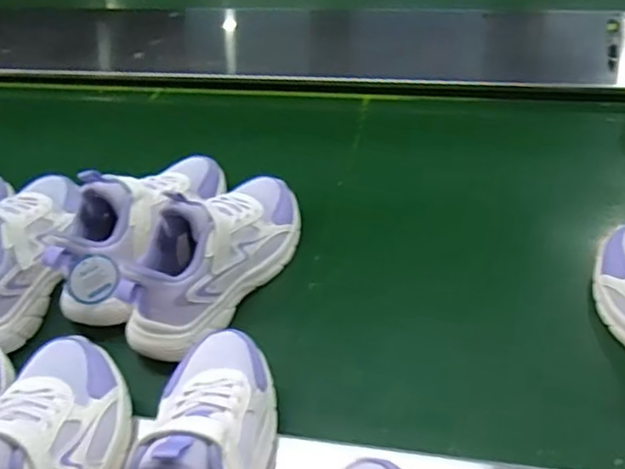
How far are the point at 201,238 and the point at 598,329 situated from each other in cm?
38.0

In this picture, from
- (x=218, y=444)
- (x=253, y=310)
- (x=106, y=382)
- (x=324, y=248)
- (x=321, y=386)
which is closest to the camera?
(x=218, y=444)

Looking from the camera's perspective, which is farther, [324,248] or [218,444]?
[324,248]

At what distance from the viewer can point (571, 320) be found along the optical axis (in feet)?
1.895

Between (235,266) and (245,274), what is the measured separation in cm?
1.8

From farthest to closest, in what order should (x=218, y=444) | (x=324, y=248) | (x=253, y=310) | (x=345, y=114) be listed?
(x=345, y=114) > (x=324, y=248) > (x=253, y=310) > (x=218, y=444)

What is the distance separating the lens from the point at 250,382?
1.526 ft

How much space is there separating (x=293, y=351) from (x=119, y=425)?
0.547 ft

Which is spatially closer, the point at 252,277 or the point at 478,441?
the point at 478,441

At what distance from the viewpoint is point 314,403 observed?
54.5 centimetres

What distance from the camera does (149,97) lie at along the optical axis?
3.070 ft

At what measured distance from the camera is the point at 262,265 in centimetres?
63.5

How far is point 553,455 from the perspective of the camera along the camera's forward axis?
0.486 meters

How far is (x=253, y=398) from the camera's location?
0.458 meters

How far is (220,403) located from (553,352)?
313 mm

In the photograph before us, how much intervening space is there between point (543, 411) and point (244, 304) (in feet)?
0.988

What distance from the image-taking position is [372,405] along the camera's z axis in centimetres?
54.5

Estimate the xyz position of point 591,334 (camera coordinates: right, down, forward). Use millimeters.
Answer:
(261, 94, 560)

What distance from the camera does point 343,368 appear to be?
0.574 meters

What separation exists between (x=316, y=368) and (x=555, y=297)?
0.252m

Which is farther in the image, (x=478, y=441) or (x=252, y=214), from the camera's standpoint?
(x=252, y=214)

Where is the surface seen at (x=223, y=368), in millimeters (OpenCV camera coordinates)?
(-68, 103, 472)

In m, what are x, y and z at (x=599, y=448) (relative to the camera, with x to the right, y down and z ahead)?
(0.233, 0.174, 0.485)
